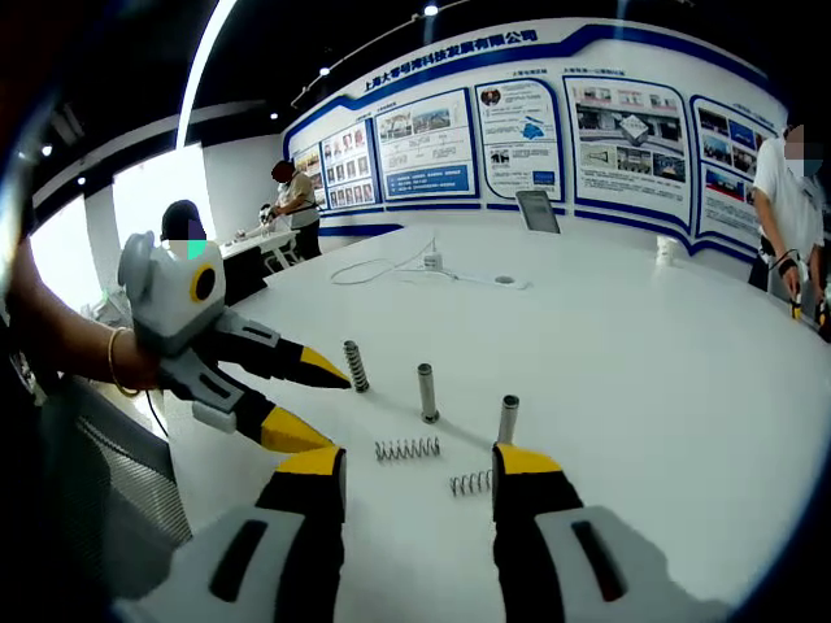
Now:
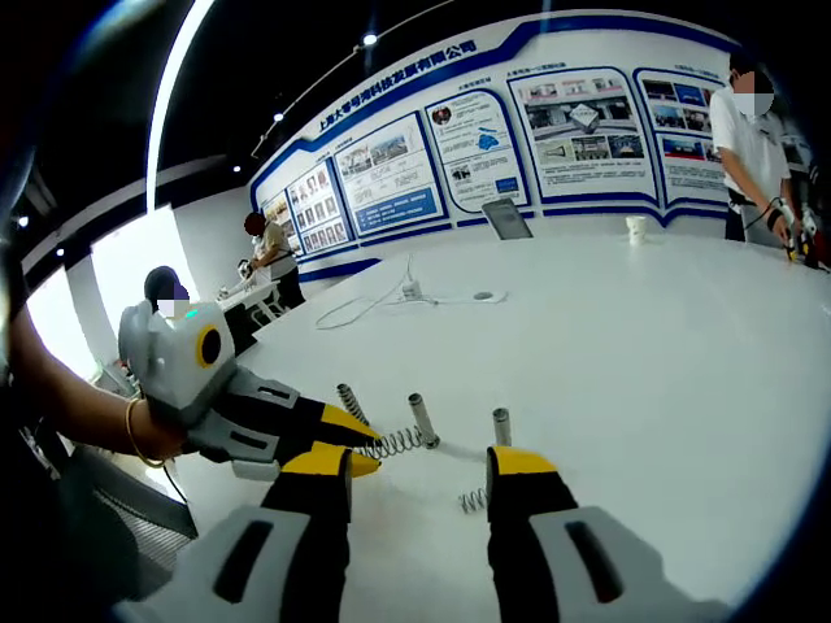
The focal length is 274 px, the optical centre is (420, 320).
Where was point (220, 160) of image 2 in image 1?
[258, 105]
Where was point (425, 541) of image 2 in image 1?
[408, 519]
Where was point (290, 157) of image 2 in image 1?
[330, 112]
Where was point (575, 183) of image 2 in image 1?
[612, 191]
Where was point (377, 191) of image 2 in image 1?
[412, 159]
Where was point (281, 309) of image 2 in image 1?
[295, 259]
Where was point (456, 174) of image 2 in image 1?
[495, 157]
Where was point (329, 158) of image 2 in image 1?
[369, 119]
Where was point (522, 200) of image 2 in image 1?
[556, 196]
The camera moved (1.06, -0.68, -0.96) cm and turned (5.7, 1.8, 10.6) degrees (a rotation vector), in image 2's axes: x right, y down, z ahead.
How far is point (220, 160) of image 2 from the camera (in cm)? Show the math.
Same point in image 1: (258, 105)
Lens distortion: too large to triangulate
Depth ≈ 281.0 cm
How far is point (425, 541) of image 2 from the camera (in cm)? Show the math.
Same point in image 1: (408, 519)
Lens distortion: too large to triangulate
Depth ≈ 14.7 cm
